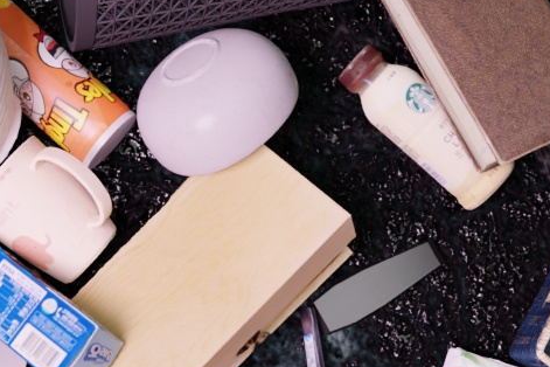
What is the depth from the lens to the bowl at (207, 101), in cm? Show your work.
Opposite edges: (148, 150), (282, 52)
True span parallel to the image plane ≈ 13.3 cm
Span in the image = √((282 - 148)² + (150 - 52)²) = 166 px
Focal length ≈ 1070 px
Distance = focal length · true span / span in the image = 1070 · 13.3 / 166 = 85.7 cm
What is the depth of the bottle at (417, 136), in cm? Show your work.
Opposite edges: (352, 58), (493, 192)
True span parallel to the image plane ≈ 16.5 cm
Span in the image = √((493 - 352)² + (192 - 58)²) = 195 px
Distance = focal length · true span / span in the image = 1070 · 16.5 / 195 = 90.5 cm
